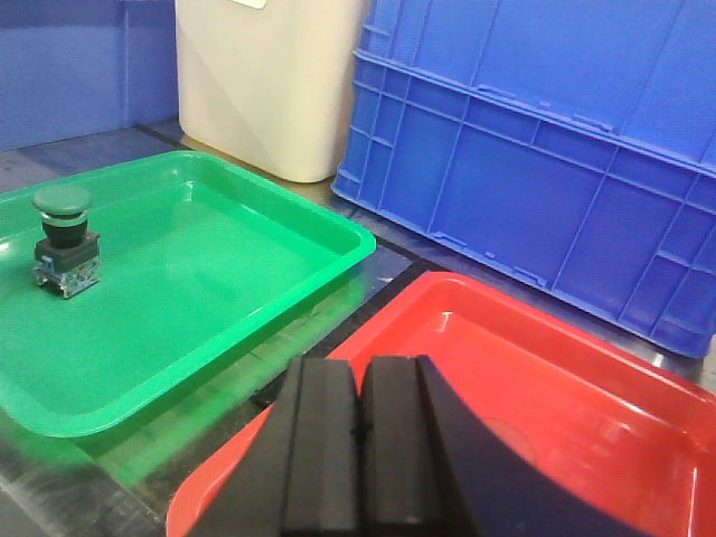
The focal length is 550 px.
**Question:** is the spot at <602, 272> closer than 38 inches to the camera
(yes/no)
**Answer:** Yes

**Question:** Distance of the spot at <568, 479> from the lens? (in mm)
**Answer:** I'd estimate 357 millimeters.

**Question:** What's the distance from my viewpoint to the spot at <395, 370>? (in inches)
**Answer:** The spot at <395, 370> sits about 4.4 inches away.

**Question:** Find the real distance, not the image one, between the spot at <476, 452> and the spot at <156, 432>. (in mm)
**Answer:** Close to 299 millimeters.

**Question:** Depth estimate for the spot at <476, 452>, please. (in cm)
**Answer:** 7.9 centimeters, roughly.

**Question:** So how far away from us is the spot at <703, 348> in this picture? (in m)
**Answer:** I'd say 0.489 meters.

